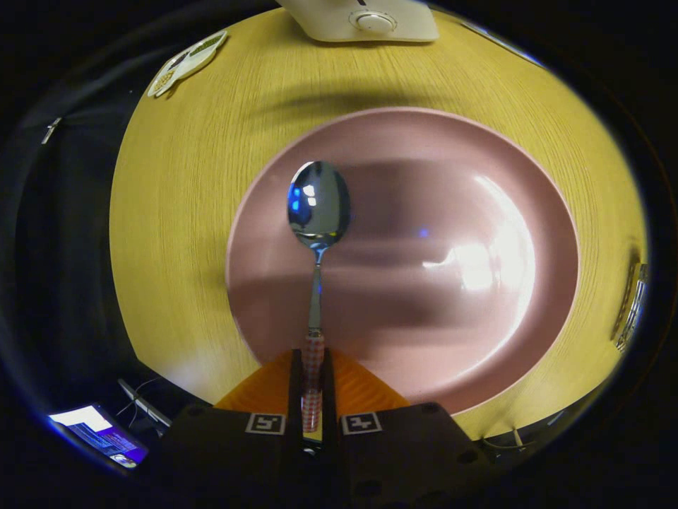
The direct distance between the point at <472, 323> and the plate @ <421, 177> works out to 108 millimeters.
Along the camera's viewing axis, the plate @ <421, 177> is 124 millimeters out.
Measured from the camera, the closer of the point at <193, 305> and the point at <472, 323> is the point at <472, 323>.
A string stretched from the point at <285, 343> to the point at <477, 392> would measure 139 millimeters.
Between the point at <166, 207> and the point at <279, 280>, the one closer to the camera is the point at <279, 280>.
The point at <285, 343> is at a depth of 140 millimeters.
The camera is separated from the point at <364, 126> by 110 millimeters.
